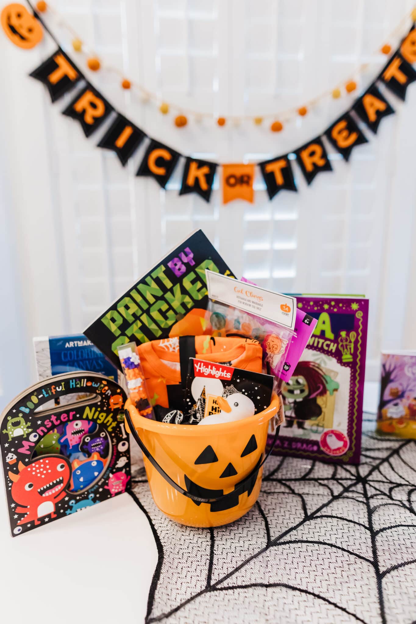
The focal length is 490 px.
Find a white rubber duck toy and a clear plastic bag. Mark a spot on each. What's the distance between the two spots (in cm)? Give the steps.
White rubber duck toy: at (231, 410), depth ≈ 66.6 cm
Clear plastic bag: at (252, 330), depth ≈ 74.6 cm
Gap across the image ≈ 11.2 cm
Depth gap = 74.6 - 66.6 = 8.0 cm
Straight-line distance = sqrt(gap across the image^2 + depth gap^2) = sqrt(11.2^2 + 8.0^2) = 13.8 cm
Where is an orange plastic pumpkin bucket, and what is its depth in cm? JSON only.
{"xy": [203, 465], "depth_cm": 63.6}
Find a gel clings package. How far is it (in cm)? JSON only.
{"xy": [252, 317], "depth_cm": 73.8}
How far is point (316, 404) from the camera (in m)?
0.822
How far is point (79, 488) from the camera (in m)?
0.725
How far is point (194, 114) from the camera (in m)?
1.045
